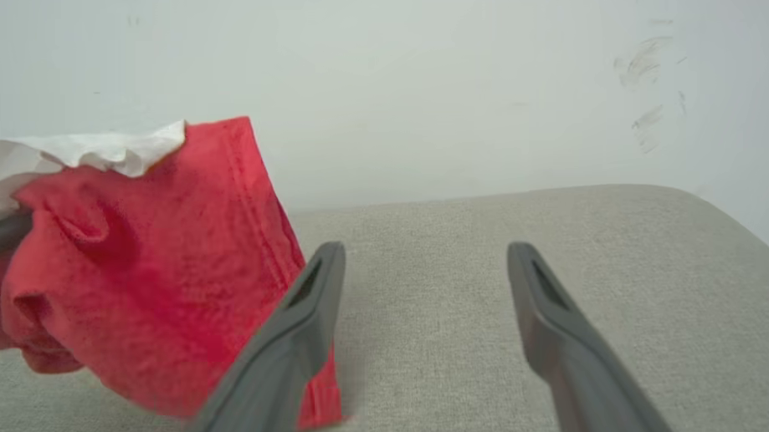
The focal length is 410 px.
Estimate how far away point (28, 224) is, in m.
0.184
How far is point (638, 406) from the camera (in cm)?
6.4
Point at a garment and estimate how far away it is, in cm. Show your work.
Position in the image: (154, 267)
Endpoints: (47, 373), (250, 127)
Apparent size = sqrt((250 - 47)^2 + (373 - 127)^2) = 319 px
True size: about 16.1 cm
Distance from the camera = focal length * true size / apparent size = 410 * 16.1 / 319 = 20.7 cm
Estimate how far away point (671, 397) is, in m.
0.249
